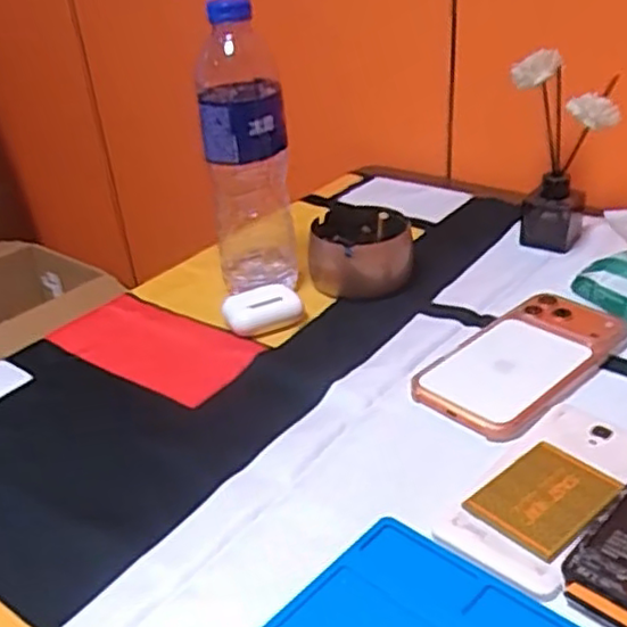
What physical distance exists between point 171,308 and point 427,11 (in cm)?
37.3

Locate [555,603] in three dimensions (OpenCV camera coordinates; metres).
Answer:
(0.117, 0.140, 0.358)

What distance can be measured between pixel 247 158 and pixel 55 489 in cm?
28.0

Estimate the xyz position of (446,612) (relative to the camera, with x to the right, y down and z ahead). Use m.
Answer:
(0.064, 0.144, 0.355)

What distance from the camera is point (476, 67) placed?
82.0 cm

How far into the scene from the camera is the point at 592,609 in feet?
1.14

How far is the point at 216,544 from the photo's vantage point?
1.329 ft

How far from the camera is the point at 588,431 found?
1.499 ft

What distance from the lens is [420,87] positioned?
0.81 m

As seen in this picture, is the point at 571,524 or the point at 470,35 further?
the point at 470,35

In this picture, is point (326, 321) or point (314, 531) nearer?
point (314, 531)

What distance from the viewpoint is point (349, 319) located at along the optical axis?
0.61 metres

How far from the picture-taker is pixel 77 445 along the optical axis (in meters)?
0.49

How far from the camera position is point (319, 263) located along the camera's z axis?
641mm

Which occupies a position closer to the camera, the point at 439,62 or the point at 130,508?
the point at 130,508

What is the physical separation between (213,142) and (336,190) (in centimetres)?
30.9

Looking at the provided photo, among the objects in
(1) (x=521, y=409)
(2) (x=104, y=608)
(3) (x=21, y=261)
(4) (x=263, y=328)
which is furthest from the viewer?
(3) (x=21, y=261)

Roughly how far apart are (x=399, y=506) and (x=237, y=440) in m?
0.12

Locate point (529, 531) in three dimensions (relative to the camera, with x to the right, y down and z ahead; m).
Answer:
(0.113, 0.115, 0.390)

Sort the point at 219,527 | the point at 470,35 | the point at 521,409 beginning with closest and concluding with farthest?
the point at 219,527 → the point at 521,409 → the point at 470,35

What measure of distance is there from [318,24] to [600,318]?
1.242 feet

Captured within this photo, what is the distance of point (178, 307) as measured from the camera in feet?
2.12

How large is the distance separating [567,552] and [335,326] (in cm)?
27.6
